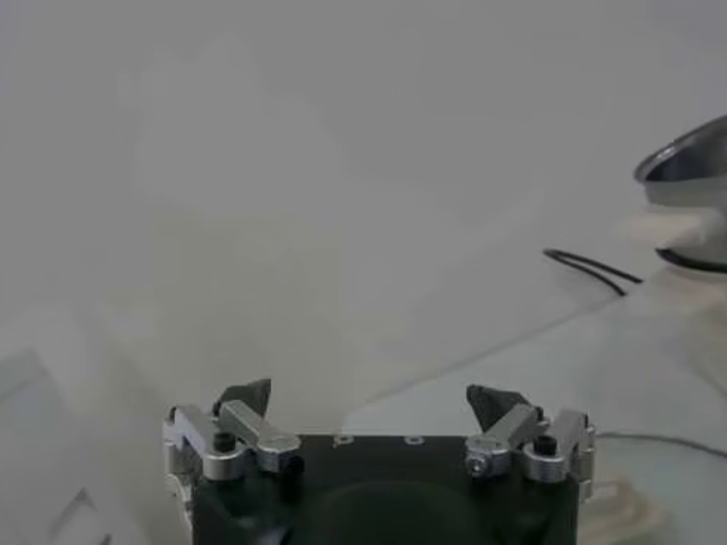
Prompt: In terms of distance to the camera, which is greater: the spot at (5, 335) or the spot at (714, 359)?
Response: The spot at (5, 335) is the more distant one.

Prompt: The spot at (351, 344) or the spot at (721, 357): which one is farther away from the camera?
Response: That's the spot at (351, 344).

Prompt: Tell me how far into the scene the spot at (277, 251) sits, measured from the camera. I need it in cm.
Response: 70.2 centimetres from the camera.

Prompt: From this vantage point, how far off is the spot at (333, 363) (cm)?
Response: The spot at (333, 363) sits about 74.3 centimetres away.

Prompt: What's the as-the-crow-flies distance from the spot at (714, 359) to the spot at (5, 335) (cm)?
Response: Close to 90.7 centimetres.

